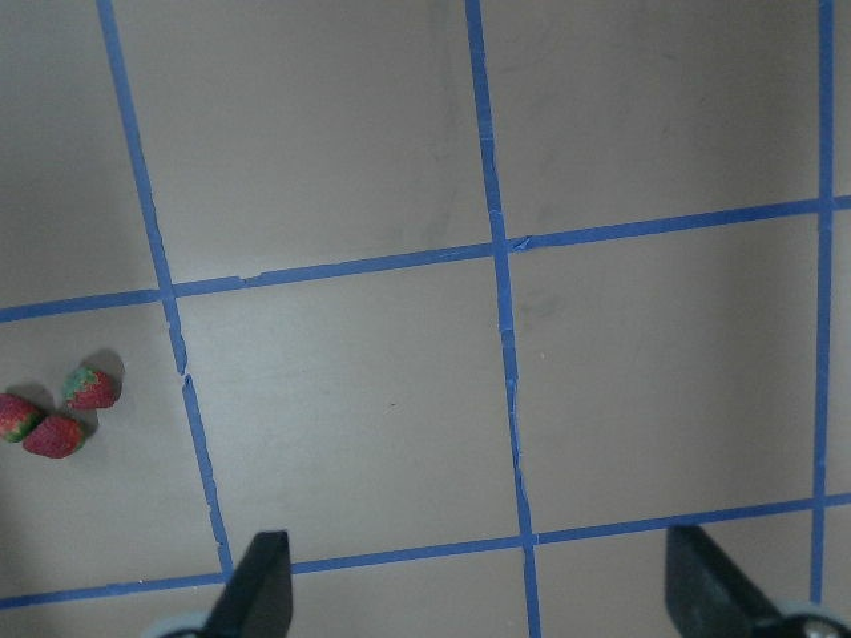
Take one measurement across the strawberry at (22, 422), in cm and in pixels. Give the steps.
Physical size ≈ 2.9 cm
Endpoints: (22, 399), (22, 439)
Size in the image = 439 - 399 = 40 px
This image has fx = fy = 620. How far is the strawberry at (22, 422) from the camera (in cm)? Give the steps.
Depth = focal length × physical size / size in the image = 620 × 2.9 / 40 = 45.0 cm
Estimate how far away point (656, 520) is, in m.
0.498
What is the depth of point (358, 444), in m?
0.480
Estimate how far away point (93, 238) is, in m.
0.441
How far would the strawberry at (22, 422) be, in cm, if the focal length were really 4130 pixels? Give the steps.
Depth = focal length × physical size / size in the image = 4130 × 2.9 / 40 = 299.4 cm
